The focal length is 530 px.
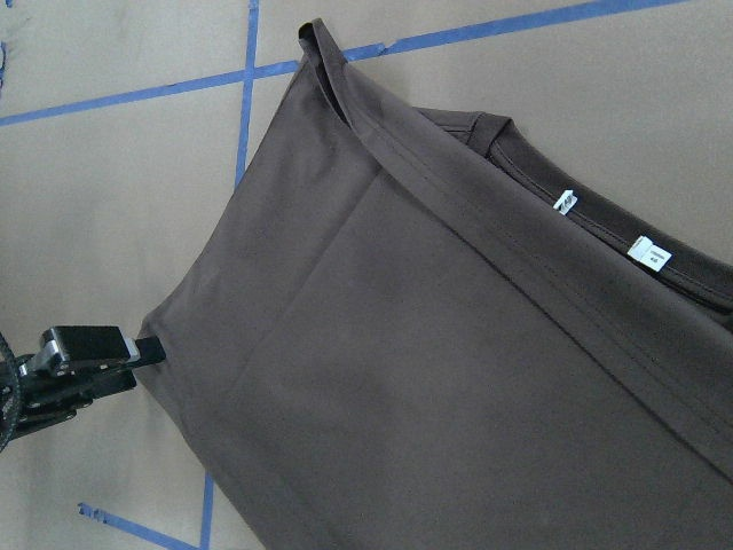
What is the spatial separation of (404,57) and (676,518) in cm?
32.8

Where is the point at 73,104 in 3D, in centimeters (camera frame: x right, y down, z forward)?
(-31.2, -17.9, 56.1)

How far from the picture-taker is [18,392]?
0.34 meters

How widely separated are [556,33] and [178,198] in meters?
0.33

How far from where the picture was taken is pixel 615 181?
0.30m

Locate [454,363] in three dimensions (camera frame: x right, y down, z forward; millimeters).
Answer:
(55, 58, 340)

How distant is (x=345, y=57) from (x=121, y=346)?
0.908 feet

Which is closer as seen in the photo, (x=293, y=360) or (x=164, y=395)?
(x=293, y=360)

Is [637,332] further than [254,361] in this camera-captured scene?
No

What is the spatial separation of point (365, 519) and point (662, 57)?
34.1 centimetres

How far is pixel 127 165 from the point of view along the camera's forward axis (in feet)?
1.67

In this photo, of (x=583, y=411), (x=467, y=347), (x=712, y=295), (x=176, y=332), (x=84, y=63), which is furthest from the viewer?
(x=84, y=63)

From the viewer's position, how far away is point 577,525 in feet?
0.97

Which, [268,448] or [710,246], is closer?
[710,246]

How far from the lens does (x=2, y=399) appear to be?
1.143 feet

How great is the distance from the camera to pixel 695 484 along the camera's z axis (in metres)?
0.27

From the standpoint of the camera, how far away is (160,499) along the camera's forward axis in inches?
18.06

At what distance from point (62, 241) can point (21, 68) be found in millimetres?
236

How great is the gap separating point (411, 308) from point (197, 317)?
0.20 m

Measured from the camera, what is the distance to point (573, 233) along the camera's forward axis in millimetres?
311

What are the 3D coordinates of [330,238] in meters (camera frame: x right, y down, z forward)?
(-0.028, -0.025, 0.390)

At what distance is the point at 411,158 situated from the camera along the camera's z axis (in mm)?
365

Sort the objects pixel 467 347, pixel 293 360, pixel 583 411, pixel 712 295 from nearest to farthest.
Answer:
pixel 712 295, pixel 583 411, pixel 467 347, pixel 293 360
